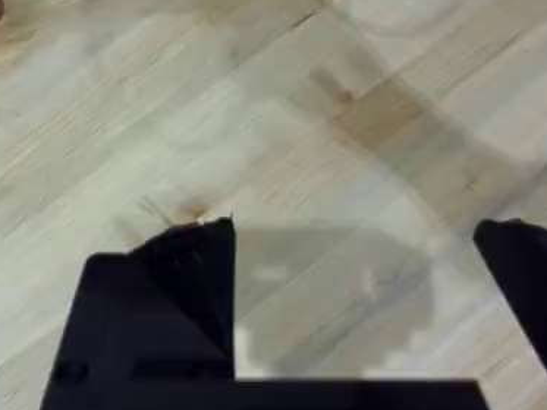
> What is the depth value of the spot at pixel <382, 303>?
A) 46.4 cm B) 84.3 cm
A)
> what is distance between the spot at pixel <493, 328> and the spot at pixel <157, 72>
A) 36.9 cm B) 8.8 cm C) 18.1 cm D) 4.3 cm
A)
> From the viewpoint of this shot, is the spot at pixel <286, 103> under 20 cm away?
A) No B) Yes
A)
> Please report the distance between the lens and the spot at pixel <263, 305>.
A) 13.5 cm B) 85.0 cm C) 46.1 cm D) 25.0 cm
C)
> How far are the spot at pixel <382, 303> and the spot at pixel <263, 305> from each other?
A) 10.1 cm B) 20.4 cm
A)
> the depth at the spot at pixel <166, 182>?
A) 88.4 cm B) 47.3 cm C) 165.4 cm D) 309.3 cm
B)
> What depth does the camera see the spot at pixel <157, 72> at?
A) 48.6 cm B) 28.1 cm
A)
